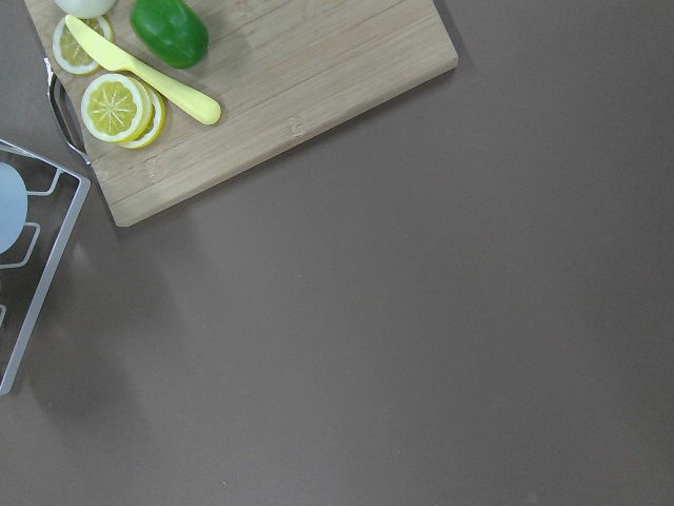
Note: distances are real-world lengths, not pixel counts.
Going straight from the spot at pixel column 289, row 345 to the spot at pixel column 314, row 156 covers 0.167m.
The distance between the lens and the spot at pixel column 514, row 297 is 0.404m.
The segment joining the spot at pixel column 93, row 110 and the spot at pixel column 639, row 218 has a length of 0.463m.
